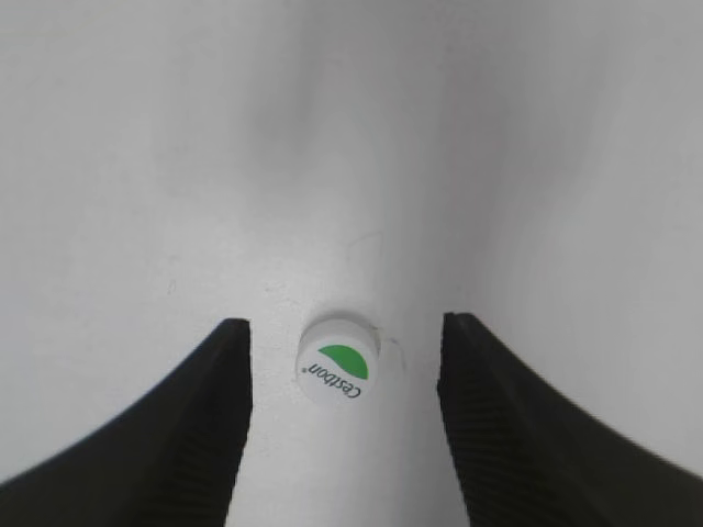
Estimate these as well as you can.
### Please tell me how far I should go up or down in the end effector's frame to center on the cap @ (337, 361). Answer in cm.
down: 5.0 cm

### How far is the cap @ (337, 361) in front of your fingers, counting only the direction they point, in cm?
6.4 cm

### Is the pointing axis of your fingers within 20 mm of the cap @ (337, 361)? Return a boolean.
false

